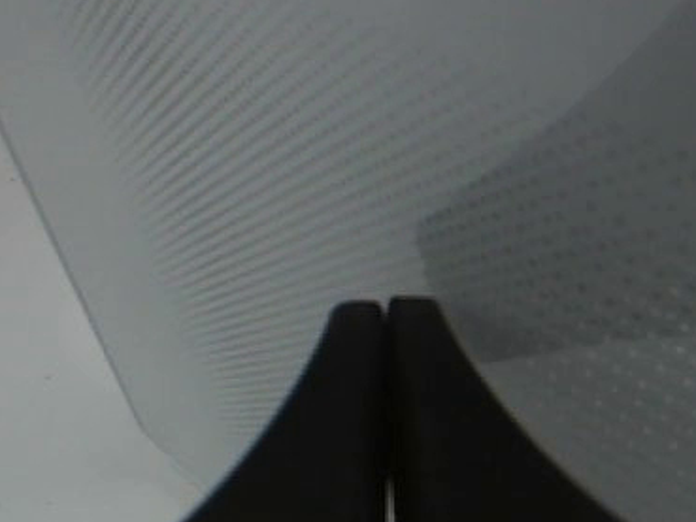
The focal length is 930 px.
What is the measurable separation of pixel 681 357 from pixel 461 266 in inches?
1.20

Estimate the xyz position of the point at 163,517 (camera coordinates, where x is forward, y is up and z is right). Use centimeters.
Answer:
(29.4, -7.6, -5.5)

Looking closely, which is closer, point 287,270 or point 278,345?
point 287,270

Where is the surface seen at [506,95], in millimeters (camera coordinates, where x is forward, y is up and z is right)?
(100, 18, 17)

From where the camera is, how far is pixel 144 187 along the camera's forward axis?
18.0 centimetres

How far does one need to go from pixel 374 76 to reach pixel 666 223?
40 millimetres

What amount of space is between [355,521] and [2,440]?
0.271m

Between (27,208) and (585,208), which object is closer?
(585,208)

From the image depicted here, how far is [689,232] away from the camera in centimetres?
9.3

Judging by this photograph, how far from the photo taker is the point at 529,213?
0.108 metres

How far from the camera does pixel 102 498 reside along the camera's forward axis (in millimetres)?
301

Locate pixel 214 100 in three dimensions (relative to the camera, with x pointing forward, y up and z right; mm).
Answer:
(142, 25, -21)

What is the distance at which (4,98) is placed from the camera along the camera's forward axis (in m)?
0.203

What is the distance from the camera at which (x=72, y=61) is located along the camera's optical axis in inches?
6.66

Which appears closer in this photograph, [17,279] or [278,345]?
[278,345]

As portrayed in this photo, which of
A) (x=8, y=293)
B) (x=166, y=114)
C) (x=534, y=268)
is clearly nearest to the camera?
(x=534, y=268)

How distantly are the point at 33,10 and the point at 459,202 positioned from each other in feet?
0.314

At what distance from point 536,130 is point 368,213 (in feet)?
0.121

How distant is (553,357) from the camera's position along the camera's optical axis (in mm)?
119

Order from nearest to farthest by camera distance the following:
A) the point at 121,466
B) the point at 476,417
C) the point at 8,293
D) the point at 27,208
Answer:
the point at 476,417 < the point at 121,466 < the point at 8,293 < the point at 27,208

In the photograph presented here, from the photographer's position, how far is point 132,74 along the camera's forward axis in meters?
0.156

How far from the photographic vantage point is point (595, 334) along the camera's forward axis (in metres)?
0.112

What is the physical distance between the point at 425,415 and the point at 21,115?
0.142 metres
